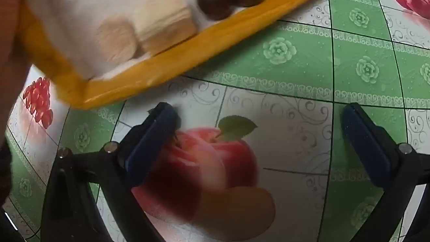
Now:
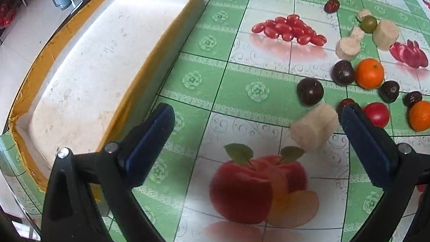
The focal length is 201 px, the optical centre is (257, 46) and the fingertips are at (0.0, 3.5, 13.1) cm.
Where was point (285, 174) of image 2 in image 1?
[222, 158]
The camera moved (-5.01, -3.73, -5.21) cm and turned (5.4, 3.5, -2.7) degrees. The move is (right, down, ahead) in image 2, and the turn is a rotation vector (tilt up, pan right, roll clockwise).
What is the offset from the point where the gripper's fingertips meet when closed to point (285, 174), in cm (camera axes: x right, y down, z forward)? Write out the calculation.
In image 1: (222, 158)
Lens distortion: too large to triangulate
Depth by eye ≈ 14.0 cm
Right of the camera ≈ 2.3 cm
Down from the camera ≈ 10.5 cm
Offset = (right, down, depth) - fingertips = (2.3, 10.5, 14.0) - (0.0, 3.5, 13.1) = (2.3, 7.0, 0.9) cm
Between the fingers? no
